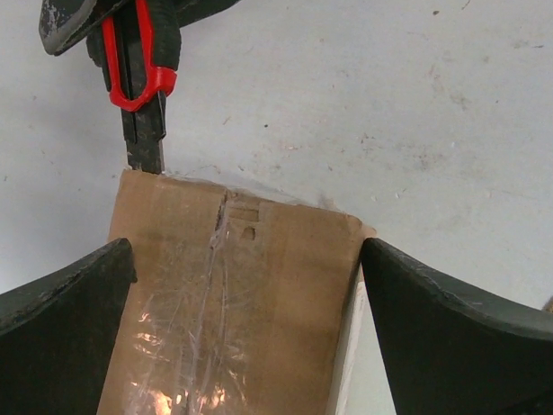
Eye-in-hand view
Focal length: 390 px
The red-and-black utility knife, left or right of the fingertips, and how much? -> My estimate is 46 mm to the left.
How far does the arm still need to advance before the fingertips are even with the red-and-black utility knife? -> 68 mm more.
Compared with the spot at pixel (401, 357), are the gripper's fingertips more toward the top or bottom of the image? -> The gripper's fingertips are nearer the top of the image than the spot at pixel (401, 357).
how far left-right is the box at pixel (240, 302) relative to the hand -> From here, 2 mm to the left.
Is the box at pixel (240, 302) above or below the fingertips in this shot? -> The box at pixel (240, 302) appears below the fingertips in the shot.
